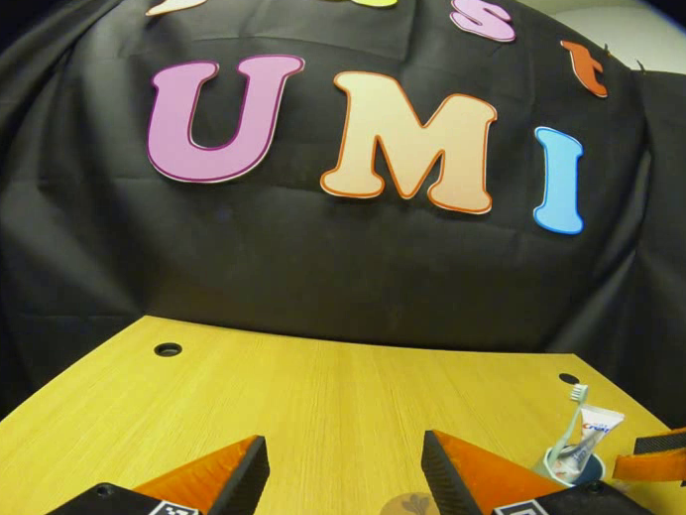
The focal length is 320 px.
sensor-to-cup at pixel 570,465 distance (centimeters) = 18.1
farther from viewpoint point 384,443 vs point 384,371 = point 384,371
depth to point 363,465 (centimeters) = 27.9
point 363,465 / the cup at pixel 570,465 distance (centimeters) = 22.8
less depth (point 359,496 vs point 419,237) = point 359,496
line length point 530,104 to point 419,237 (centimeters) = 45.7
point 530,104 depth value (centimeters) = 54.9
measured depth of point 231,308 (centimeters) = 59.2
